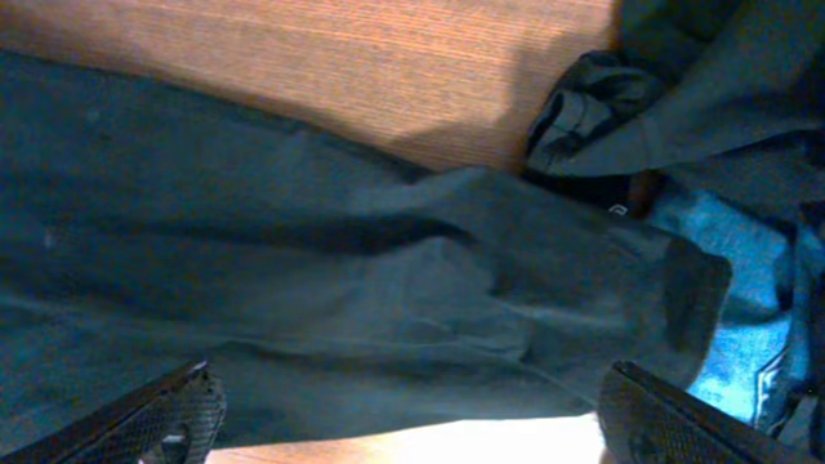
How far left/right must the TCP travel to sit in line with the dark garment at (x=396, y=297)?
Answer: Left by 1.1 cm.
distance camera the dark garment at (x=396, y=297)
(A) 18.4 cm
(B) 10.5 cm
(C) 32.1 cm
(D) 6.0 cm
Answer: (C)
